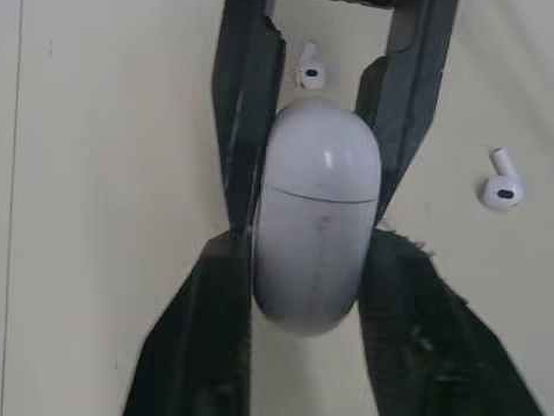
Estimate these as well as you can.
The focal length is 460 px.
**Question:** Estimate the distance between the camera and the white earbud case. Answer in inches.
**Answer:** The white earbud case has a depth from the camera of 3.0 inches.

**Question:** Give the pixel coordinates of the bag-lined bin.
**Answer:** This photo doesn't show any bag-lined bin.

